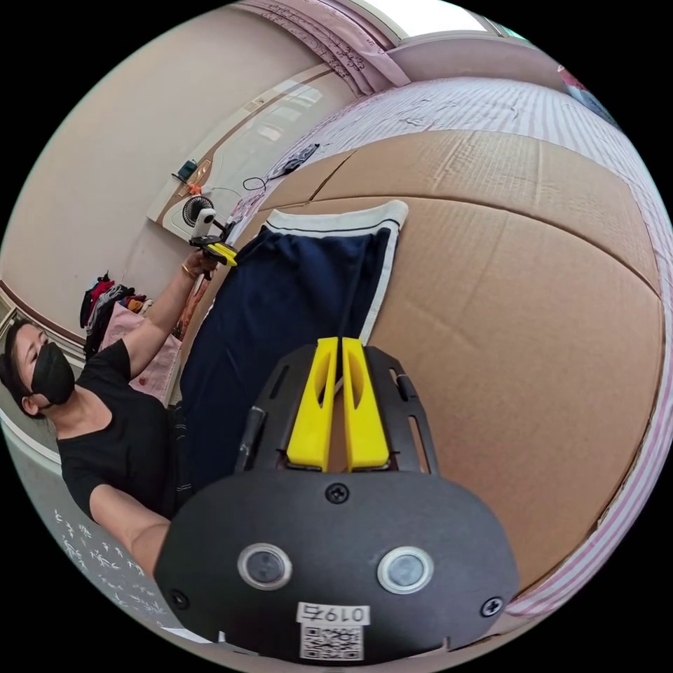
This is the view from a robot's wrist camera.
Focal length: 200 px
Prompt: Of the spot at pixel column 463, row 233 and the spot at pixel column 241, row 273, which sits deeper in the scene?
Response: The spot at pixel column 241, row 273

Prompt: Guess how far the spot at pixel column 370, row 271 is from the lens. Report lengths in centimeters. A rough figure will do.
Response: 23 centimetres

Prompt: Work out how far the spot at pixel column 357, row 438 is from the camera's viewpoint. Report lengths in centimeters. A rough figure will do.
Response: 7 centimetres

